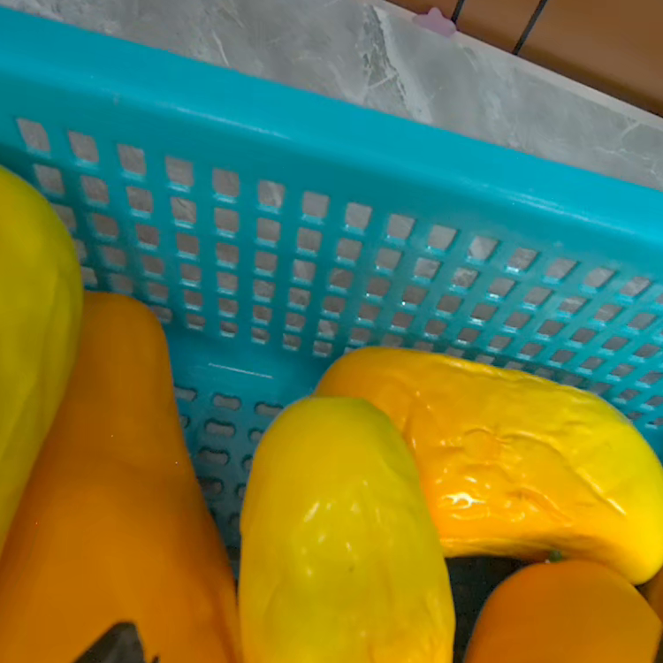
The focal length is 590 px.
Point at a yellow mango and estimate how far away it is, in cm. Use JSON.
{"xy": [343, 563], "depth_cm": 12.0}
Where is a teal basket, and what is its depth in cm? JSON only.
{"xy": [313, 228], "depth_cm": 14.8}
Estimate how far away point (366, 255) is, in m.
0.155
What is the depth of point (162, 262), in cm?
16.9
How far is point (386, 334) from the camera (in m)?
0.187
